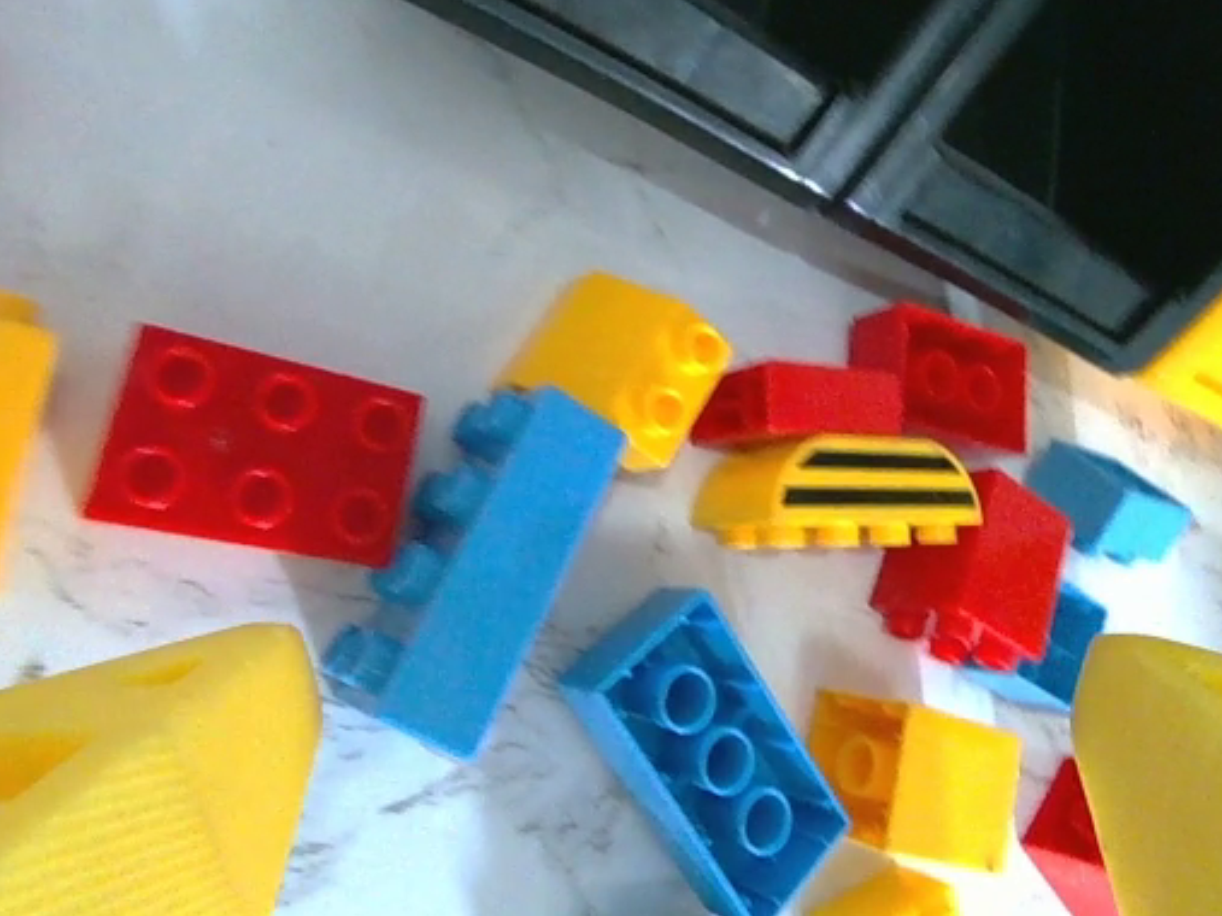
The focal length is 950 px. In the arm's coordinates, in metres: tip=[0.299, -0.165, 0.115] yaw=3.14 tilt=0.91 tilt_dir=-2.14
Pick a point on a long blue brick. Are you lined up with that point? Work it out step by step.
Long blue brick: pixel (478, 565)
Spot straight below the gripper: (446, 642)
Offset right in the picture ~ 0.005 m
Offset up in the picture ~ 0.012 m
Picture right, in the arm's axes = (cos(yaw), sin(yaw)) = (cos(3.14), sin(3.14)) = (-1.000, 0.002)
Picture up, in the arm's axes = (-sin(yaw), cos(yaw)) = (-0.002, -1.000)
Move = offset right * picture right + offset up * picture up = 0.005 * (-1.000, 0.002) + 0.012 * (-0.002, -1.000) = (-0.005, -0.012) m
New position = tip + move = (0.299, -0.165) + (-0.005, -0.012) = (0.294, -0.177) m
Distance to move = sqrt((-0.005)**2 + (-0.012)**2) = 0.013 m
Lined up (within 0.02 m)? 0.013 < 0.02, so yes
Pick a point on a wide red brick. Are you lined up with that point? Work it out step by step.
Wide red brick: pixel (256, 464)
Spot straight below the gripper: (446, 642)
Offset right in the picture ~ -0.030 m
Offset up in the picture ~ 0.028 m
Picture right, in the arm's axes = (cos(yaw), sin(yaw)) = (cos(3.14), sin(3.14)) = (-1.000, 0.002)
Picture up, in the arm's axes = (-sin(yaw), cos(yaw)) = (-0.002, -1.000)
Move = offset right * picture right + offset up * picture up = -0.030 * (-1.000, 0.002) + 0.028 * (-0.002, -1.000) = (0.030, -0.028) m
New position = tip + move = (0.299, -0.165) + (0.030, -0.028) = (0.329, -0.193) m
Distance to move = sqrt(0.030**2 + (-0.028)**2) = 0.041 m
Lined up (within 0.02 m)? 0.041 >= 0.02, so no
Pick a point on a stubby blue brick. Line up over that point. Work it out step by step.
Stubby blue brick: pixel (702, 753)
Spot straight below the gripper: (446, 642)
Offset right in the picture ~ 0.057 m
Offset up in the picture ~ -0.024 m
Picture right, in the arm's axes = (cos(yaw), sin(yaw)) = (cos(3.14), sin(3.14)) = (-1.000, 0.002)
Picture up, in the arm's axes = (-sin(yaw), cos(yaw)) = (-0.002, -1.000)
Move = offset right * picture right + offset up * picture up = 0.057 * (-1.000, 0.002) + (-0.024) * (-0.002, -1.000) = (-0.057, 0.024) m
New position = tip + move = (0.299, -0.165) + (-0.057, 0.024) = (0.242, -0.141) m
Distance to move = sqrt((-0.057)**2 + 0.024**2) = 0.062 m
Lined up to begin with (within 0.02 m)? 0.062 >= 0.02, so no
